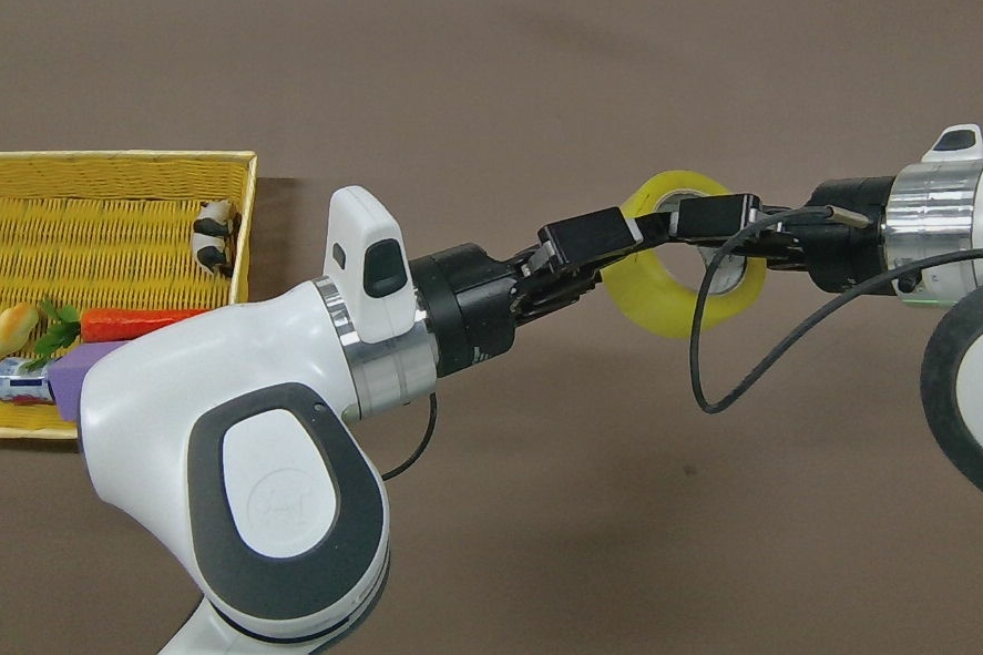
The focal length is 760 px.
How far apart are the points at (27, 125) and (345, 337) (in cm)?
72.9
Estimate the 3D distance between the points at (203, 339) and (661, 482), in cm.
58.0
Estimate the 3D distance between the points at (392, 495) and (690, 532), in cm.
33.5
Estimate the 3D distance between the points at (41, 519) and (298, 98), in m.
0.54
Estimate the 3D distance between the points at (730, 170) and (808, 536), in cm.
42.4
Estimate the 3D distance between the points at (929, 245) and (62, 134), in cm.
93.2
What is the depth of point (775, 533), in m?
0.85
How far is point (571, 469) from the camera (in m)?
0.85
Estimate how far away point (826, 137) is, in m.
0.90
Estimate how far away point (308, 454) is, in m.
0.37
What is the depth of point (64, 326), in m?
0.82
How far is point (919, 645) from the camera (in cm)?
82.5
